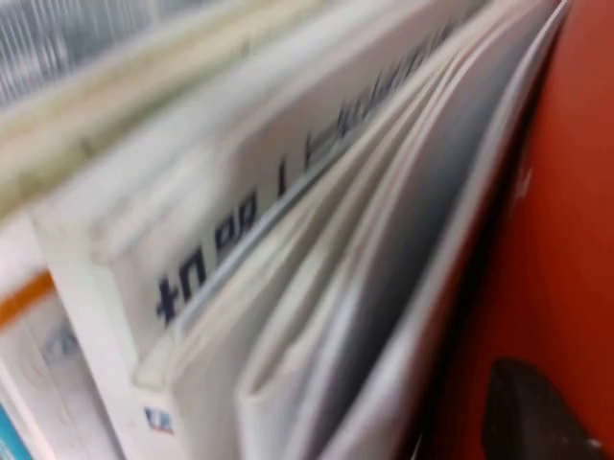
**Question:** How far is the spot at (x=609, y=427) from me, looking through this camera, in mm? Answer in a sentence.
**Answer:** The estimated depth of the spot at (x=609, y=427) from the camera is 87 millimetres.

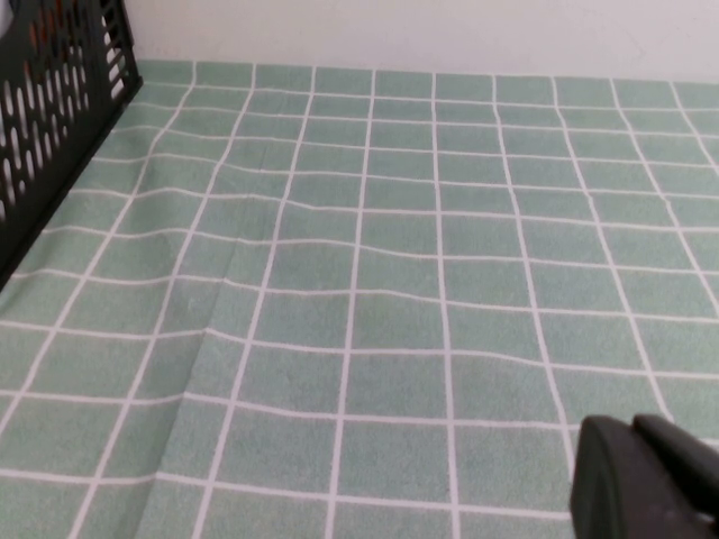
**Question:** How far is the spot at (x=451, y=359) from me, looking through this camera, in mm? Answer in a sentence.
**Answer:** The estimated depth of the spot at (x=451, y=359) from the camera is 330 millimetres.

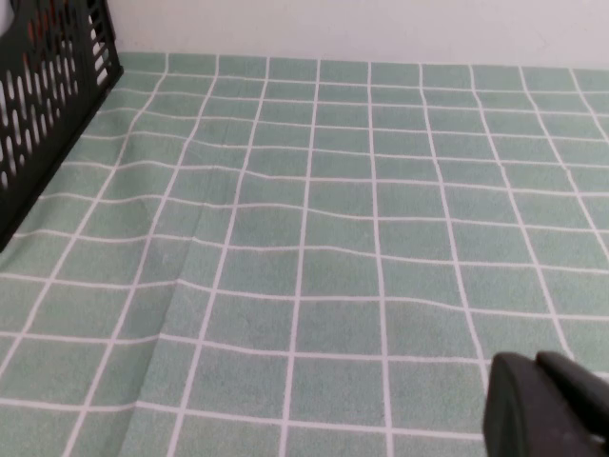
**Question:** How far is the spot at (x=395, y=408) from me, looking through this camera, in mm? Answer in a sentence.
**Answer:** The estimated depth of the spot at (x=395, y=408) from the camera is 279 millimetres.

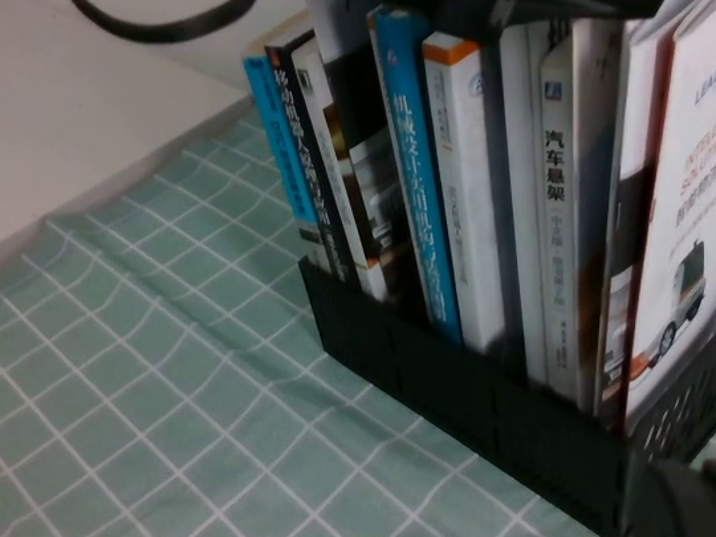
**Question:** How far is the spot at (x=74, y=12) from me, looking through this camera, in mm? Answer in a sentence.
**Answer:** The estimated depth of the spot at (x=74, y=12) from the camera is 1191 millimetres.

